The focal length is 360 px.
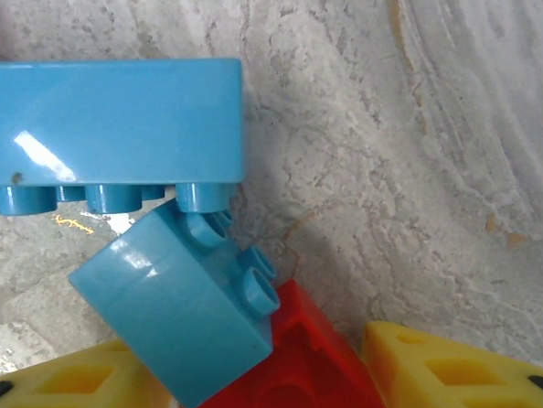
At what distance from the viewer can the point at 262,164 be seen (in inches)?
3.43

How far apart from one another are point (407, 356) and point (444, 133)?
5.2 cm

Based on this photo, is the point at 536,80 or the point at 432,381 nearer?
the point at 432,381

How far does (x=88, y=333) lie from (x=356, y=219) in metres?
0.08

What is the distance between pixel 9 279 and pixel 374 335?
92mm

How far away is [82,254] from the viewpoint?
89 millimetres

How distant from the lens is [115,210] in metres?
0.06

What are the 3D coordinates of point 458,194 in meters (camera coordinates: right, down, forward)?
(0.047, -0.002, 0.090)

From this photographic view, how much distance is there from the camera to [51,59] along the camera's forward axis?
3.22 inches

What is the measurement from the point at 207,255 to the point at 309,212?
1.32 inches

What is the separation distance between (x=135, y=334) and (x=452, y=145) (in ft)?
0.27

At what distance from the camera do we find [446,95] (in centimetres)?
8.6

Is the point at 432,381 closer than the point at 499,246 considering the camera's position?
Yes

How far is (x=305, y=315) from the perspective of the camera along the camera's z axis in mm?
70

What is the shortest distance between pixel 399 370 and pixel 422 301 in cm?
3.1

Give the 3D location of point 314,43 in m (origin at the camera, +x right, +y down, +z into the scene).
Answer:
(0.010, -0.037, 0.083)

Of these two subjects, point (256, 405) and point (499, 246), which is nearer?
point (256, 405)

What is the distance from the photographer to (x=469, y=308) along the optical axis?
94mm

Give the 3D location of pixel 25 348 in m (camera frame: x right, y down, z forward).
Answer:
(-0.066, 0.039, 0.093)

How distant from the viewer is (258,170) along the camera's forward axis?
0.09m

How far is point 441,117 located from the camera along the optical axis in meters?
0.09
